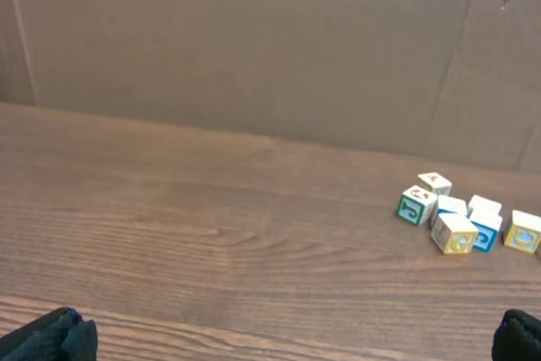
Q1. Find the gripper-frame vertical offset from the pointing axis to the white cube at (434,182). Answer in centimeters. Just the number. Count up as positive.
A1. -12.9

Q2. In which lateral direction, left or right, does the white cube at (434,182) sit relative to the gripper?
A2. right

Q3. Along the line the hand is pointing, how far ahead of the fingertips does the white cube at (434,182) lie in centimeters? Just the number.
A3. 36.3

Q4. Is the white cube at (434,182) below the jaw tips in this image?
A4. no

